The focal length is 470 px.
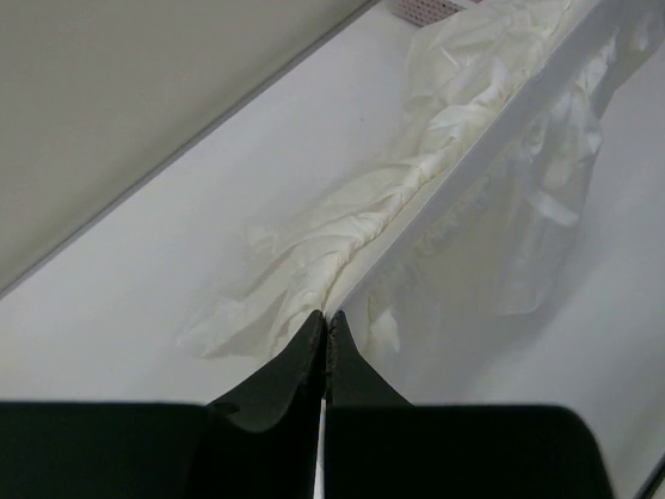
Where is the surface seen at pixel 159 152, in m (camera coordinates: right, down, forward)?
(-0.256, -0.144, 0.704)

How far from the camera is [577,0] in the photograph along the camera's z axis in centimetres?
21.4

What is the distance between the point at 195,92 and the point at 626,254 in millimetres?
608

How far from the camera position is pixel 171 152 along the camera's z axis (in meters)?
0.72

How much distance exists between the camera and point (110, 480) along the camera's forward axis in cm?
3.1

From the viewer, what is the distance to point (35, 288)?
63.7 cm

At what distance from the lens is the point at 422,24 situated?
0.76m

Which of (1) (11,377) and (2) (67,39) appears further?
(1) (11,377)

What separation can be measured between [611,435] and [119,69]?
27.05 inches

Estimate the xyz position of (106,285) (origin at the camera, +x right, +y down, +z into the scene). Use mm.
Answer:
(-297, 48, 622)

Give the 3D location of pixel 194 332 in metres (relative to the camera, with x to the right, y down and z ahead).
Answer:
(-0.165, 0.099, 0.561)

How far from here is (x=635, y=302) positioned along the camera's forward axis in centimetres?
51.1

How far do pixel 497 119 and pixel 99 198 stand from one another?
2.061 feet

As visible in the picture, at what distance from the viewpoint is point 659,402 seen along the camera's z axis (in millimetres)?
459

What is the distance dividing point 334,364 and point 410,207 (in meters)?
0.10

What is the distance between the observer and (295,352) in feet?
0.35

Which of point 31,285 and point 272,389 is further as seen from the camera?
point 31,285

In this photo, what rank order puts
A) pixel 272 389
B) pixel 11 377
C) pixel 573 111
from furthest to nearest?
pixel 11 377 > pixel 573 111 > pixel 272 389

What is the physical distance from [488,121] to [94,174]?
1.972 feet

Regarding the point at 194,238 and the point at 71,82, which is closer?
the point at 71,82

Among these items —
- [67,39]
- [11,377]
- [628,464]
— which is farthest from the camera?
[11,377]

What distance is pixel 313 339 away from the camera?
115 millimetres

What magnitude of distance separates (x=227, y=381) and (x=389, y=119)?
16.69 inches
